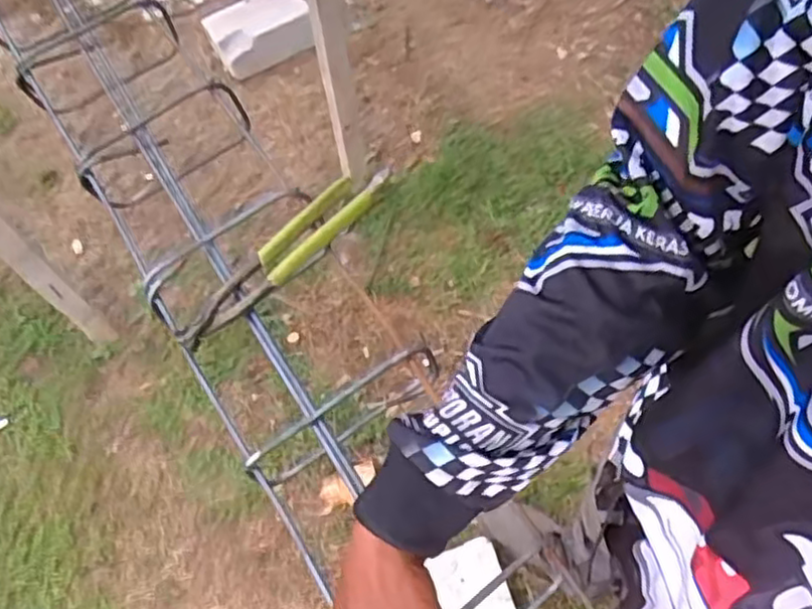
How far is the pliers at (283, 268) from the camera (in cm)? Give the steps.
Edges: (185, 347), (383, 169)
Physical span parallel to the image plane ≈ 25.2 cm
Span in the image = √((383 − 185)² + (347 − 169)²) = 266 px
Focal length ≈ 710 px
Distance from the camera = focal length × physical span / span in the image = 710 × 25.2 / 266 = 67.3 cm
